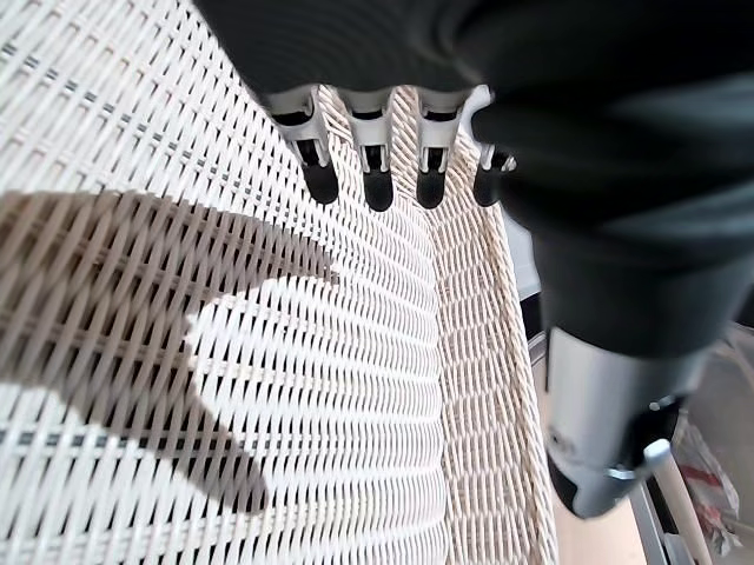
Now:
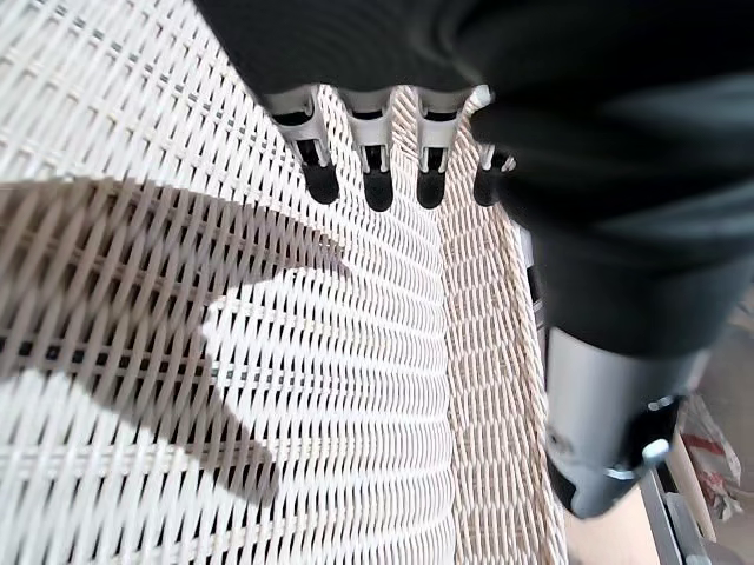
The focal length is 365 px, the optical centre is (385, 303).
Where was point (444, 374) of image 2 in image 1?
[437, 380]
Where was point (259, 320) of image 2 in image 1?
[254, 317]
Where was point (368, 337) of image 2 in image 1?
[364, 341]
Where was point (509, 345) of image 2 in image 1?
[500, 354]
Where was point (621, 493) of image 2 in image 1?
on the gripper
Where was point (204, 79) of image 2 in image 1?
[209, 89]
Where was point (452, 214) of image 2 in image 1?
[446, 226]
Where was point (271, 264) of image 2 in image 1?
[266, 263]
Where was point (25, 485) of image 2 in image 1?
out of view
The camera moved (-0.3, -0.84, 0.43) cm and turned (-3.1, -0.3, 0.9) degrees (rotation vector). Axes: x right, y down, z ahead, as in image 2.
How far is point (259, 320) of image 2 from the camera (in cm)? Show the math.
In image 1: (254, 317)
Lens distortion: small
Corrected for the turn = (254, 317) rotated by (3.1, 0.3, -0.9) degrees = (256, 299)
Shift in y = 299 - 320 = -21 px
Pixels from centre = 299 - 303 = -4 px
Depth = (focal length × move down - pixels from centre × move ahead) / shift = (365 × (-0.84) - (-4) × 0.43) / (-21) = (-306.6 - (-1.72)) / (-21) = -304.88 / (-21) = 14.5 cm
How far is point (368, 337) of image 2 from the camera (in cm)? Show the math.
In image 1: (364, 341)
Lens distortion: small
Corrected for the turn = (364, 341) rotated by (3.1, 0.3, -0.9) degrees = (366, 321)
Shift in y = 321 - 337 = -16 px
Pixels from centre = 321 - 303 = 18 px
Depth = (focal length × move down - pixels from centre × move ahead) / shift = (365 × (-0.84) - 18 × 0.43) / (-16) = (-306.6 - 7.74) / (-16) = -314.34 / (-16) = 19.6 cm
